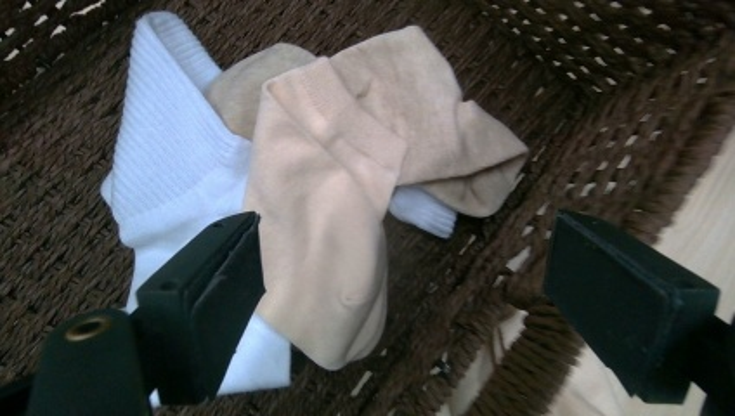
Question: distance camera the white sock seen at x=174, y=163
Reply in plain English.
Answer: The distance from the camera to the white sock seen at x=174, y=163 is 17.9 cm.

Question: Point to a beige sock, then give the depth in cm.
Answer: x=347, y=200, 18.1 cm

